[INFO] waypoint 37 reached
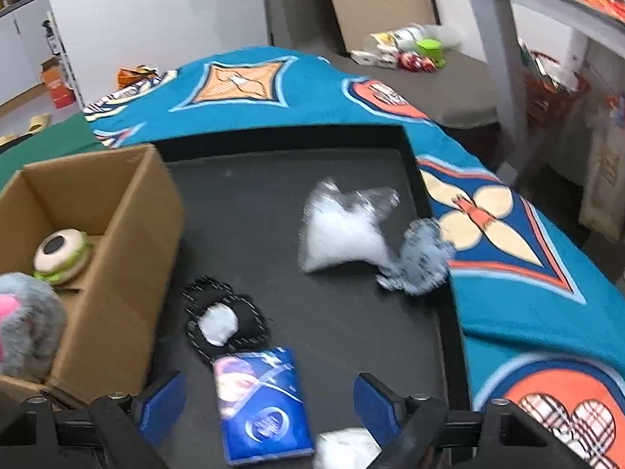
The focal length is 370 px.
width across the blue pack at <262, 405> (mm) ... 53
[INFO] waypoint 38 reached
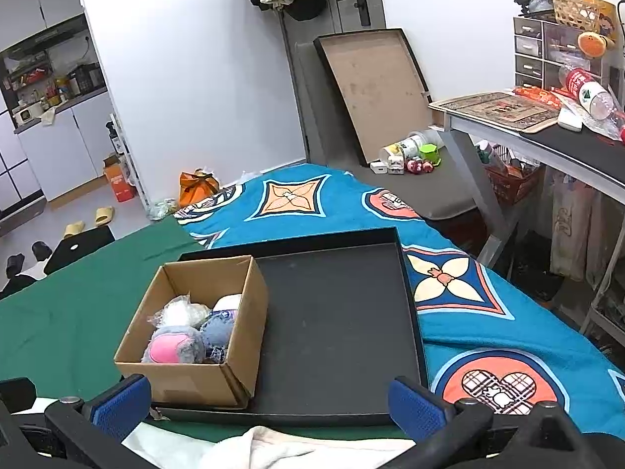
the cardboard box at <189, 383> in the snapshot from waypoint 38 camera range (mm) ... 425
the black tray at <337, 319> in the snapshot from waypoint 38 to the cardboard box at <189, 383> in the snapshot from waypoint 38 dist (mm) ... 243
